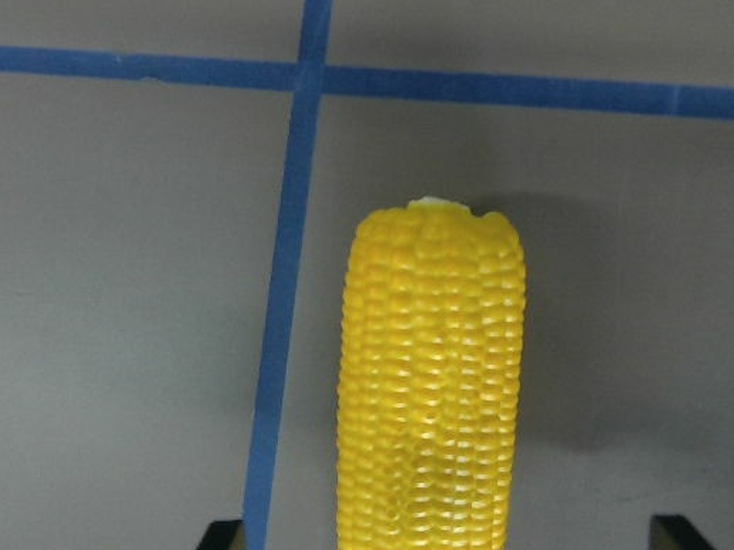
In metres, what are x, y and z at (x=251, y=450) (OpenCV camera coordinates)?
(-0.040, 0.061, 0.227)

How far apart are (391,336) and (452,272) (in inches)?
0.92

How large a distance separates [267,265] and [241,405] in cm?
4.9

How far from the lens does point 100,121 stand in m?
0.243

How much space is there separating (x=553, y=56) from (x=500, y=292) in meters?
0.082

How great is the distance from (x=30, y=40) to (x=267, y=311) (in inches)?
5.37

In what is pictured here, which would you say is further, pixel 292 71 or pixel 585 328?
pixel 292 71

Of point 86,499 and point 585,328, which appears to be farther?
point 86,499

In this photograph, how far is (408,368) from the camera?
0.563 feet

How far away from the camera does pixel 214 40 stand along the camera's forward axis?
23.3 centimetres

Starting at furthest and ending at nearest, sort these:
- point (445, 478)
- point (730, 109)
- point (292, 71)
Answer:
point (292, 71), point (730, 109), point (445, 478)

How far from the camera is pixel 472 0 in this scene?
0.211m

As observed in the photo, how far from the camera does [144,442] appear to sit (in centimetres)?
23.7

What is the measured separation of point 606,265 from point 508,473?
0.230ft

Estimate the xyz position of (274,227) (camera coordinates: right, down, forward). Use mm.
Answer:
(-31, -16, 226)

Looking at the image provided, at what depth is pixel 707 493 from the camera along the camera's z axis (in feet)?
0.626

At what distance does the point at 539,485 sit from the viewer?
0.666ft

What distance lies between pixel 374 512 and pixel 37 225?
0.166 m

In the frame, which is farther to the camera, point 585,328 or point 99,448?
point 99,448

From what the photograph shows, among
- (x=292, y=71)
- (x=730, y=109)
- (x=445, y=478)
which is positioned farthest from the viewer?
(x=292, y=71)

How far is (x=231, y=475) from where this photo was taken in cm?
22.9

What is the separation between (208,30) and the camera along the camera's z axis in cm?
23.3

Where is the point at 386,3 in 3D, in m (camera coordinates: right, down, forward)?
(0.007, -0.089, 0.218)
